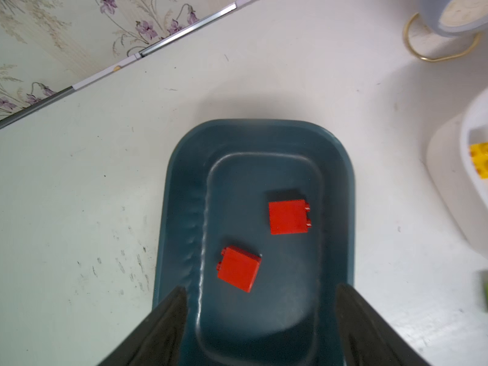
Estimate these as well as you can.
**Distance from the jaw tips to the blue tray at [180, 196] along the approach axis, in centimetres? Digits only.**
11.1

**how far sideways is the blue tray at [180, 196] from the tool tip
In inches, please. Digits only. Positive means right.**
-3.1

